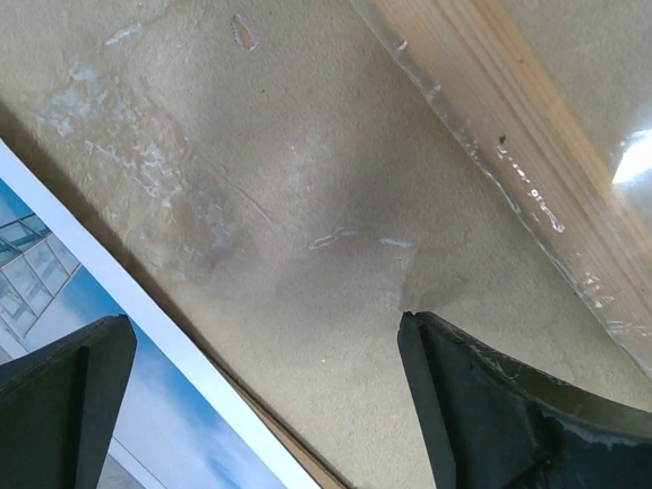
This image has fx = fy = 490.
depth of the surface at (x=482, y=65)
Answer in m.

Around 0.121 m.

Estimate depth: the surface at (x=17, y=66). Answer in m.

Around 0.141 m.

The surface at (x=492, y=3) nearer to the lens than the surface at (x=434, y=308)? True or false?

True.

